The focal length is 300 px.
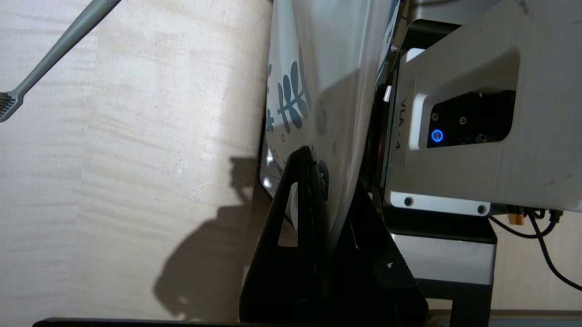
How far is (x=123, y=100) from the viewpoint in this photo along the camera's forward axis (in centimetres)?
23.1

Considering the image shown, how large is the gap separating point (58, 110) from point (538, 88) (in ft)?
1.067

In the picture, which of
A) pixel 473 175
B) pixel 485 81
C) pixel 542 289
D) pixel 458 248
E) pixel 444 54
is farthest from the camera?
pixel 542 289

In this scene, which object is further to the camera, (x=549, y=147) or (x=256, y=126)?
(x=256, y=126)

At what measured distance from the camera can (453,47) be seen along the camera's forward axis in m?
0.261

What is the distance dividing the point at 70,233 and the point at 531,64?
339 mm

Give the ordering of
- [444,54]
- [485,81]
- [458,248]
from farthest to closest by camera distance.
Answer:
[458,248]
[444,54]
[485,81]

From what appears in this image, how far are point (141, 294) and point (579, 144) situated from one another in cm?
30.0

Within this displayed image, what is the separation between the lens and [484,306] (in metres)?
0.369

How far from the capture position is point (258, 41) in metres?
0.247

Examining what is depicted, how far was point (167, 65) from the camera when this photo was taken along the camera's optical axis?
0.768 feet

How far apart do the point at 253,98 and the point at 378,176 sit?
224mm

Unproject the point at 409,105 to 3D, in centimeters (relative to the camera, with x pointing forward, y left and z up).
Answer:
(33.5, -13.5, 7.2)

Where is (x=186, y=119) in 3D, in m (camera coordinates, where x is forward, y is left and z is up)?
(0.237, 0.084, 0.040)

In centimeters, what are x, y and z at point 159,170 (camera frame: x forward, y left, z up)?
(23.6, 10.5, -0.1)

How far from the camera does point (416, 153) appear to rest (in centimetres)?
30.7

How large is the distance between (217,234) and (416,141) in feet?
0.754

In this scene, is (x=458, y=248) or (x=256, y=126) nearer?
(x=256, y=126)

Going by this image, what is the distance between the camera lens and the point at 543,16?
0.170m

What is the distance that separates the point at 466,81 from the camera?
252 millimetres

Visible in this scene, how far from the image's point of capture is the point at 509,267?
111.5cm

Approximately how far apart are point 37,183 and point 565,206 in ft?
1.117

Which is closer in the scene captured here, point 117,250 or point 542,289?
point 117,250
